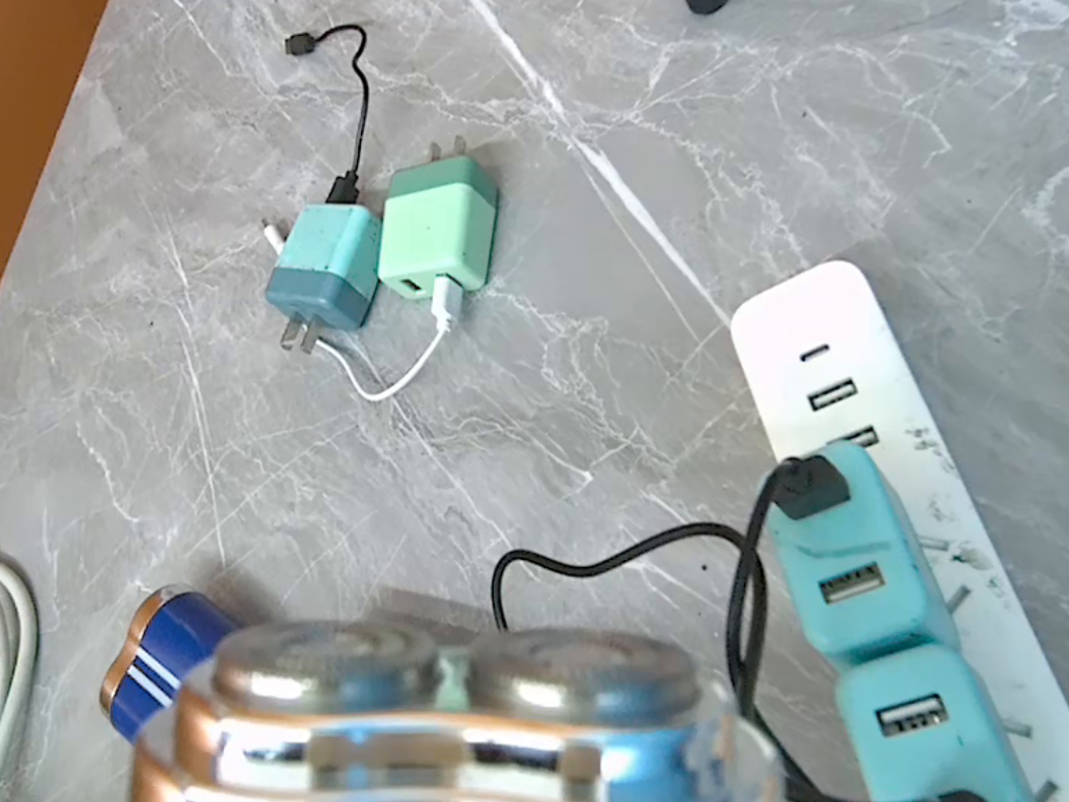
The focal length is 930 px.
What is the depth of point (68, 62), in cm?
67.5
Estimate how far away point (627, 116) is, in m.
0.364
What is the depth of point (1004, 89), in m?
0.286
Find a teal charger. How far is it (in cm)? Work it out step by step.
Location: (916, 710)
Endpoints: (837, 704), (959, 651)
Apparent size = √((959 - 837)² + (704 - 651)²) = 133 px
Physical size ≈ 2.5 cm
Depth = focal length · physical size / apparent size = 930 · 2.5 / 133 = 17.5 cm
